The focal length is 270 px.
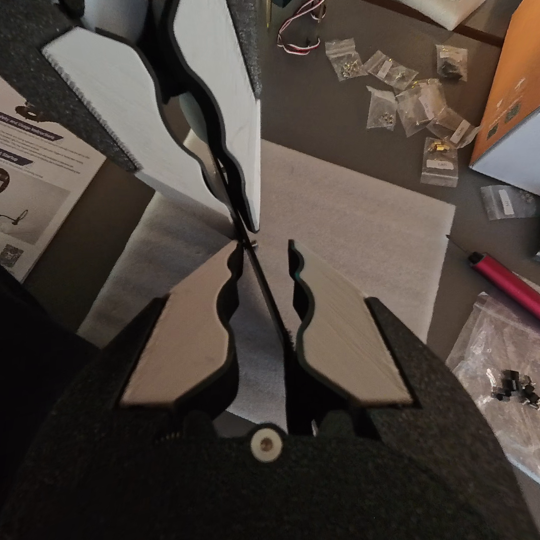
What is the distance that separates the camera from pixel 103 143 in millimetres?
97

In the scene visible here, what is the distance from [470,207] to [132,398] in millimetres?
369

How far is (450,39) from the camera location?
1.246 ft

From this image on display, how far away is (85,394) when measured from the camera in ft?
0.211

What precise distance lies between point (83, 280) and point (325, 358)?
0.933 feet

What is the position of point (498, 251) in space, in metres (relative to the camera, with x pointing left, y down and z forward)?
(-0.246, -0.020, 0.294)

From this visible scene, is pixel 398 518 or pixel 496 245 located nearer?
pixel 398 518

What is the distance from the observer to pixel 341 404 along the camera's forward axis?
0.212ft

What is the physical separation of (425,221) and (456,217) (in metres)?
0.037

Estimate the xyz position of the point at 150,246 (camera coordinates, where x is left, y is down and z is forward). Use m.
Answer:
(0.124, -0.024, 0.282)

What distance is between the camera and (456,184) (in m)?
0.314

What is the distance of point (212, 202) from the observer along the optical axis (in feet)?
0.416

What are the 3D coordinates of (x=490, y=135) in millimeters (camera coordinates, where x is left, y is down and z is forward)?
(-239, -145, 297)

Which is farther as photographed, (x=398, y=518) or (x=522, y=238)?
(x=522, y=238)

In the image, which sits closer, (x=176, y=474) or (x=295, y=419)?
(x=176, y=474)

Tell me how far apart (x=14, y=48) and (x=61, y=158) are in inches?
11.38

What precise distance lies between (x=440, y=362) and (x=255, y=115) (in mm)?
118

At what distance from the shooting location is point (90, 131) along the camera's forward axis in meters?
0.094

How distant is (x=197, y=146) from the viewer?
319mm

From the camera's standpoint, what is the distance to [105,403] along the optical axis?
0.062m

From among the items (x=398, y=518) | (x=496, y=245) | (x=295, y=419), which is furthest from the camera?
(x=496, y=245)

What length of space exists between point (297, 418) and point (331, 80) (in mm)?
395

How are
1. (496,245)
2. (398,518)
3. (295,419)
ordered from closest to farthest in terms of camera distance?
(398,518) → (295,419) → (496,245)
